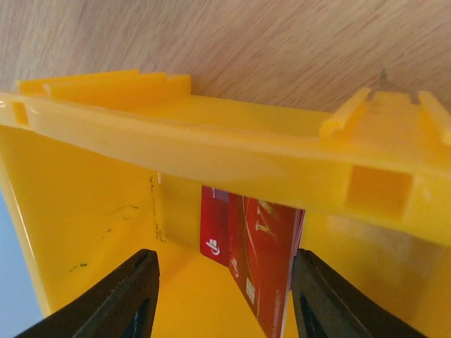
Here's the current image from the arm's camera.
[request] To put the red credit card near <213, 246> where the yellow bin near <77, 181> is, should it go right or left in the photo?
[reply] left
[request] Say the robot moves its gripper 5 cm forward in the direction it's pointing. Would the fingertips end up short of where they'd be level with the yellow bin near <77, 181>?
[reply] no
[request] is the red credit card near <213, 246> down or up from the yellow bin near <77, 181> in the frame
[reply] down
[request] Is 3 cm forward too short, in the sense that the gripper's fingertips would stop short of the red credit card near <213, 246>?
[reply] yes
